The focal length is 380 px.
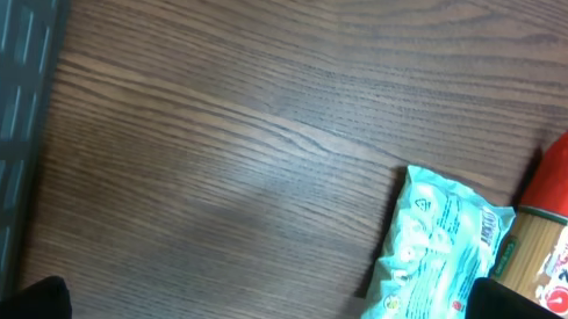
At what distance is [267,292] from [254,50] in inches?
6.69

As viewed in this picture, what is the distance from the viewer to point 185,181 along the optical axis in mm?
255

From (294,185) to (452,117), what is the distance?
0.418ft

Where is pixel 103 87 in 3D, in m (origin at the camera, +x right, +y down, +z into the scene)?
(-0.121, -0.048, 0.248)

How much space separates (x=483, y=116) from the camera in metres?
0.288

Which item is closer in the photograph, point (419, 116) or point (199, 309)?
point (199, 309)

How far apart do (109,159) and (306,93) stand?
14.2 cm

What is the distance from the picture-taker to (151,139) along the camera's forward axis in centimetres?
25.2

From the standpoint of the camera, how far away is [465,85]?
28.6 cm

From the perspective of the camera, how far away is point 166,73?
0.254 m

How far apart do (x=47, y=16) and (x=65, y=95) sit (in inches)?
2.30

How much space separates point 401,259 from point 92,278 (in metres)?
0.208

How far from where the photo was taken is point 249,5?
0.861 ft

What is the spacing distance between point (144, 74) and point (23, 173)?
0.316 feet

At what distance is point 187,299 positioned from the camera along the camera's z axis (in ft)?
0.837

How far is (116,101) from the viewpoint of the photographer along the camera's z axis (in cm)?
24.9

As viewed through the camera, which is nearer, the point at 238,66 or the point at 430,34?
the point at 238,66

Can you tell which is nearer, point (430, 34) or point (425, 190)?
point (425, 190)

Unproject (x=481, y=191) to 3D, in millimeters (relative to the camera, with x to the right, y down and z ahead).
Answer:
(147, 24, 288)

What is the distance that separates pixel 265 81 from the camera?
0.264 meters

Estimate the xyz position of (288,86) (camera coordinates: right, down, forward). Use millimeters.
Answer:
(3, -51, 266)
